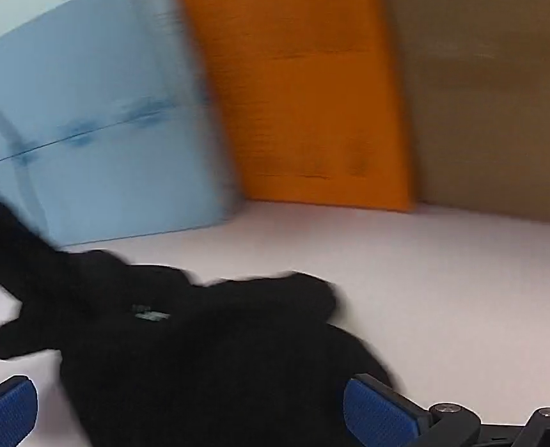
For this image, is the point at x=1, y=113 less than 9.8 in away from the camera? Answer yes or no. No.
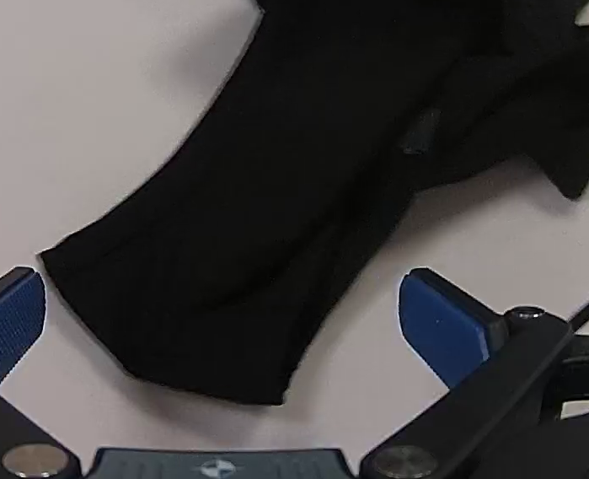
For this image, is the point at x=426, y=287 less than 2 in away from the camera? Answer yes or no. No.
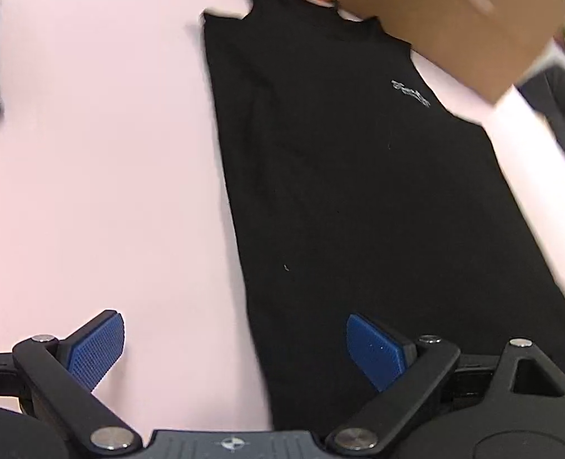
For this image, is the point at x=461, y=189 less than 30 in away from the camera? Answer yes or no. Yes.
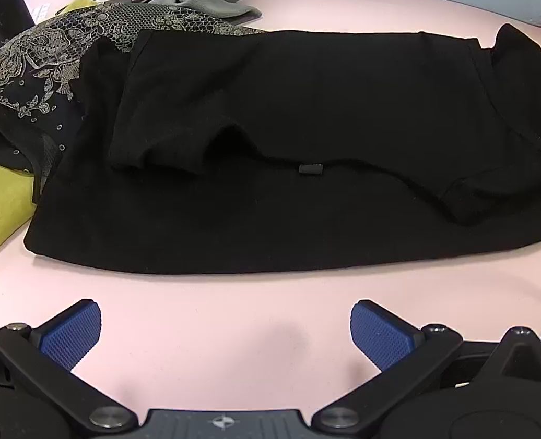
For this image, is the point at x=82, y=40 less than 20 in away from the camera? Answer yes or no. Yes.
